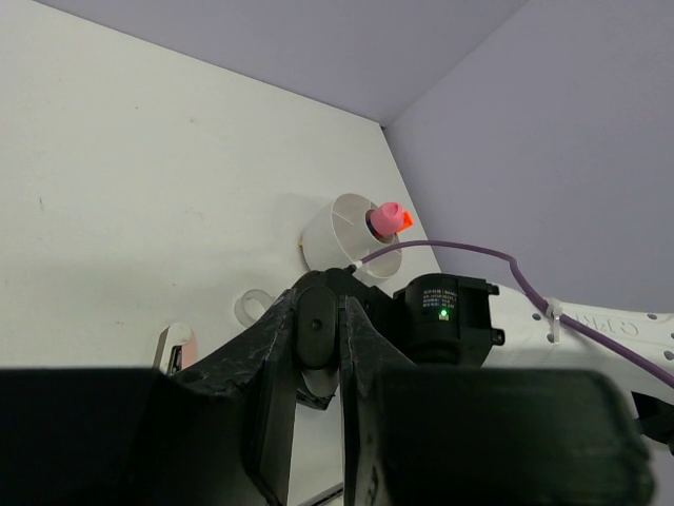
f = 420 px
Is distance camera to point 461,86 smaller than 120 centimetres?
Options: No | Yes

Yes

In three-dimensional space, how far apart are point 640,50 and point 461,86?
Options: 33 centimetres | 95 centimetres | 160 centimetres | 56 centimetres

33 centimetres

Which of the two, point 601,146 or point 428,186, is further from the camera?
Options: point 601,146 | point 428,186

point 428,186

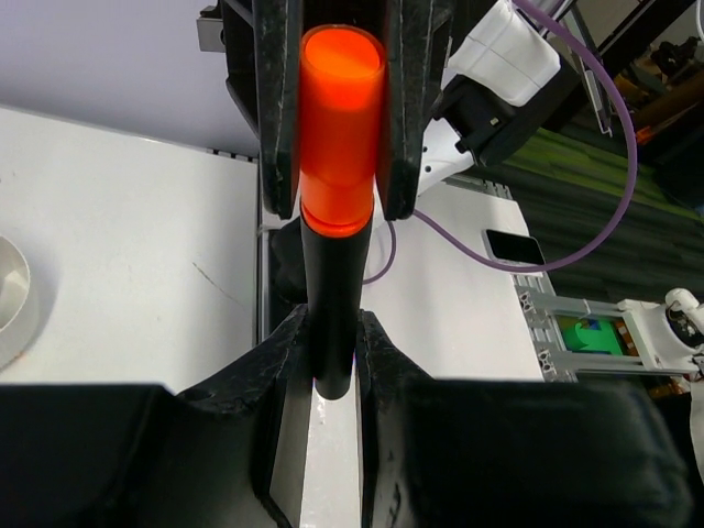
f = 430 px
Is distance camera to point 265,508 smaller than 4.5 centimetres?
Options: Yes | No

No

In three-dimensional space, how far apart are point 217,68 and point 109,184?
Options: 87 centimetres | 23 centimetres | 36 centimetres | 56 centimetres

23 centimetres

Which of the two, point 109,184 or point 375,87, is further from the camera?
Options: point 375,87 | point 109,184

point 109,184

